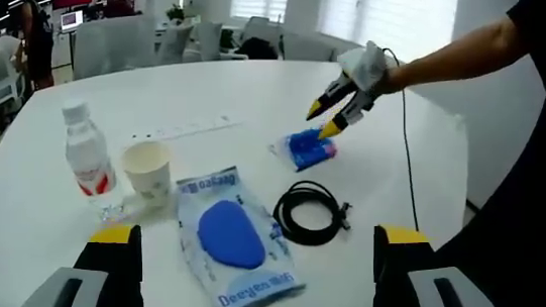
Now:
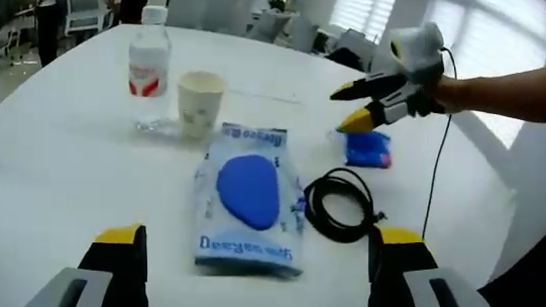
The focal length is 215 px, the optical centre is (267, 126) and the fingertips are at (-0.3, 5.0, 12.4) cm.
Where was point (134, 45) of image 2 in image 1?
[68, 144]
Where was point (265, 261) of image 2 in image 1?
[276, 291]
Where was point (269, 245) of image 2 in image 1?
[271, 276]
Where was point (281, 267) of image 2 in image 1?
[288, 289]
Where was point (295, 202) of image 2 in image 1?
[270, 229]
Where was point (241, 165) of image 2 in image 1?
[212, 217]
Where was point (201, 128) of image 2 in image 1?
[162, 197]
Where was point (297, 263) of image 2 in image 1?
[298, 279]
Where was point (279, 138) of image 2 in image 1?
[232, 177]
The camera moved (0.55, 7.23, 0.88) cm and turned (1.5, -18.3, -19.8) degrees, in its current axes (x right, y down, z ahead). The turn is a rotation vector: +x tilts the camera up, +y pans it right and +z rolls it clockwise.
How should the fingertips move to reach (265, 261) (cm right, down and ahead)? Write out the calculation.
In image 1: (276, 291)
Lens distortion: too large to triangulate
Depth: about 18.9 cm
Right of the camera: about -0.1 cm
Down from the camera: about 13.8 cm
Offset = (right, down, depth) - fingertips = (-0.1, 13.8, 18.9) - (-0.3, 5.0, 12.4) = (0.2, 8.8, 6.5) cm
Between the fingers? no
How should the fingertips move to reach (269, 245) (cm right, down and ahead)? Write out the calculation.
In image 1: (271, 276)
Lens distortion: too large to triangulate
Depth: about 21.5 cm
Right of the camera: about 0.3 cm
Down from the camera: about 13.4 cm
Offset = (right, down, depth) - fingertips = (0.3, 13.4, 21.5) - (-0.3, 5.0, 12.4) = (0.6, 8.4, 9.1) cm
Between the fingers? no
